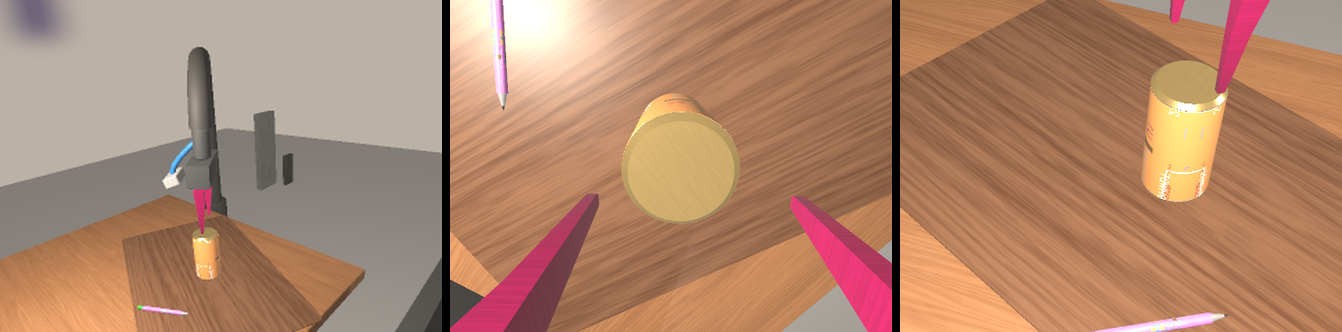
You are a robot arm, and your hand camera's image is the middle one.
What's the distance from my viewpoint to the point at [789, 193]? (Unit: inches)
It's about 11 inches away.

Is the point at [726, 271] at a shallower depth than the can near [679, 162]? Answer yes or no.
no

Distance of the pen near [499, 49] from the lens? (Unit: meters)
0.23 meters or so.

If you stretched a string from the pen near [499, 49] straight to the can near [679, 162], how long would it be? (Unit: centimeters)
I'd say 19 centimeters.

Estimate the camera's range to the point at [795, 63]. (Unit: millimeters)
I'd estimate 249 millimeters.

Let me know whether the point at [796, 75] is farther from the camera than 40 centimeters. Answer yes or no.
no

